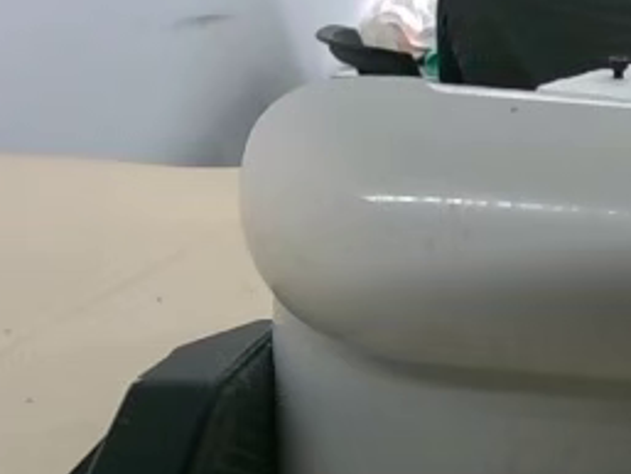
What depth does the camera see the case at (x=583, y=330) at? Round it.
7 cm
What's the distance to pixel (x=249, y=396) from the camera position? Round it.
8 cm
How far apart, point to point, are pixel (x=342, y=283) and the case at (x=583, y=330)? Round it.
2 cm
